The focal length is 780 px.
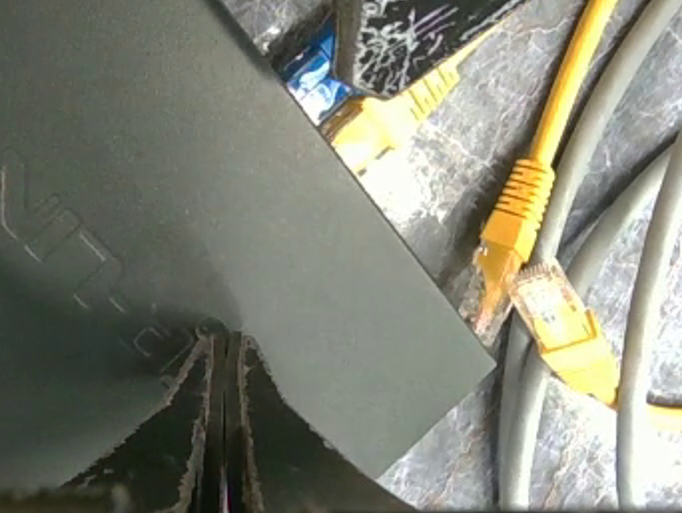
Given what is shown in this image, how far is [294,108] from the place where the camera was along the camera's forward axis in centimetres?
14.5

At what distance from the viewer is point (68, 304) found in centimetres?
13.6

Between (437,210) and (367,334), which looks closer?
(367,334)

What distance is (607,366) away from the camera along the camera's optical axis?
193mm

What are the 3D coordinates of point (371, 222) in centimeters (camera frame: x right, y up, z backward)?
(0.6, 0.7, -15.7)

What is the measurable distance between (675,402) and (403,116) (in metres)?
0.133

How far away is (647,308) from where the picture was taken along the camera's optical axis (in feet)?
0.641

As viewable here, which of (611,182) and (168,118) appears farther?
(611,182)

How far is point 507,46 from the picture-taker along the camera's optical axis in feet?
0.621

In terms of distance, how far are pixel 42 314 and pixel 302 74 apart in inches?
2.67

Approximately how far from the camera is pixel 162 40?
132 mm

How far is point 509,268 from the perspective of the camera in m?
0.187

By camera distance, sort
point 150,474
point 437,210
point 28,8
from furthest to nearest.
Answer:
point 437,210 > point 28,8 > point 150,474

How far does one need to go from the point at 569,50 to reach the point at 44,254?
132 mm

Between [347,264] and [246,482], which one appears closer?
[246,482]

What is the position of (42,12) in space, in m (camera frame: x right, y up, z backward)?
(-0.049, 0.040, -0.123)

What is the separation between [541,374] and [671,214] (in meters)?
0.048

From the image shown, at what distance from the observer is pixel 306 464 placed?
89 millimetres

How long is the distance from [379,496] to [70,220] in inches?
3.11

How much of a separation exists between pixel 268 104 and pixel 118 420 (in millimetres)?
66

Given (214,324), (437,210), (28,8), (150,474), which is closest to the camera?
(150,474)

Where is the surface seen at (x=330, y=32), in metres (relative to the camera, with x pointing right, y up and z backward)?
(-0.003, 0.045, -0.160)

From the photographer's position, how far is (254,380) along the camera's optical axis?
0.121 m
